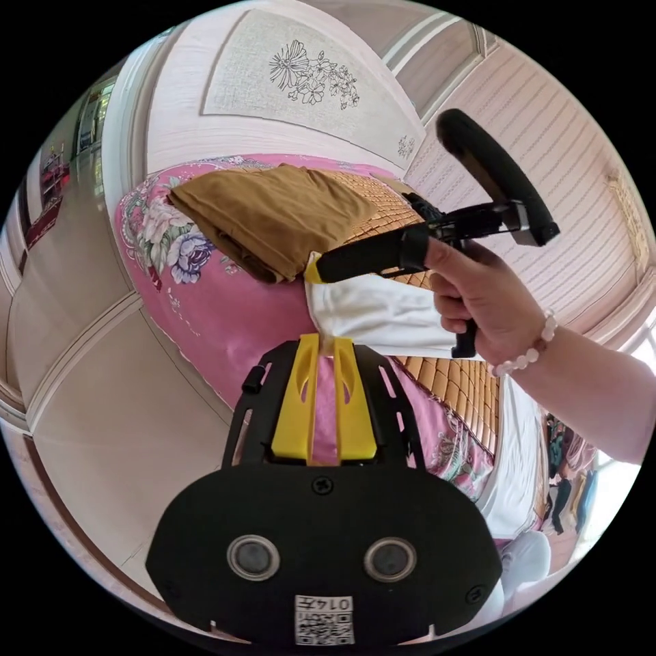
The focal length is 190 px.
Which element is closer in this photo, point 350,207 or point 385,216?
point 350,207

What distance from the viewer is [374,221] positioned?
508 mm

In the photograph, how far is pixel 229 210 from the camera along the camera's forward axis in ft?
0.751

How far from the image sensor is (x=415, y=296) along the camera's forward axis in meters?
0.329

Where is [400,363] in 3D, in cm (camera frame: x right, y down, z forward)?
(10.3, 4.2, 27.4)

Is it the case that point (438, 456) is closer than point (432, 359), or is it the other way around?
point (438, 456)

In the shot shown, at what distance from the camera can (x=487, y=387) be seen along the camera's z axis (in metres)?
0.369

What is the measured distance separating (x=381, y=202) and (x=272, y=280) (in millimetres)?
732

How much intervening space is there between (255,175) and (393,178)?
1.733 m

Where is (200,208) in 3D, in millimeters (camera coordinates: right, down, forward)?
(-208, -201, 225)

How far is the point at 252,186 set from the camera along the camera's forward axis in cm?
27.6

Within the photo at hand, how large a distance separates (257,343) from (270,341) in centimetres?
1.5

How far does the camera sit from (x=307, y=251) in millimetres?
247

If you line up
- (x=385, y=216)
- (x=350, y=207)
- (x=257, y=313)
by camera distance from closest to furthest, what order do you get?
(x=257, y=313)
(x=350, y=207)
(x=385, y=216)

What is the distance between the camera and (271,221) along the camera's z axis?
24.3cm

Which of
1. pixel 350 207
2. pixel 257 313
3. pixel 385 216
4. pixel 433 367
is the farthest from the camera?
pixel 385 216

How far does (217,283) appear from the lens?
21.8 cm

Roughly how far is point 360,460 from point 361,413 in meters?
0.020

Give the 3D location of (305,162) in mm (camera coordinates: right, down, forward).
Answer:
(-100, -684, 580)

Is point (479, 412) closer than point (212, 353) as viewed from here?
No

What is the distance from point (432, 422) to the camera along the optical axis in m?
0.250

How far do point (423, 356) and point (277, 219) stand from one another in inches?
12.34

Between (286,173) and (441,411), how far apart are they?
0.603 metres
